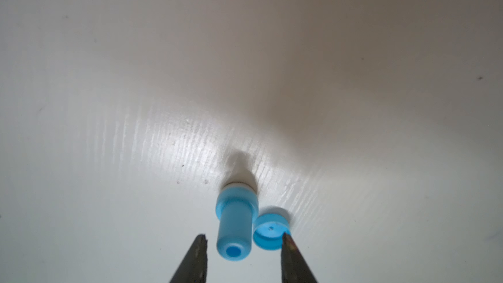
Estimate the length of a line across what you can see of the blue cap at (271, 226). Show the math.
Physical span ≈ 2.5 cm
Edge pixels: (271, 213), (271, 250)
Span in the image = 250 - 213 = 37 px
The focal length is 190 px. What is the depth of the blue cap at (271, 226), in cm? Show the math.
Distance = focal length * physical span / span in the image = 190 * 2.5 / 37 = 12.8 cm
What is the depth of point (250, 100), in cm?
10.0
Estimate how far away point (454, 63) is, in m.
0.094
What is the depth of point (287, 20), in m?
0.086
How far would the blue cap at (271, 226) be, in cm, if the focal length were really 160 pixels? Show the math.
Distance = focal length * physical span / span in the image = 160 * 2.5 / 37 = 10.8 cm
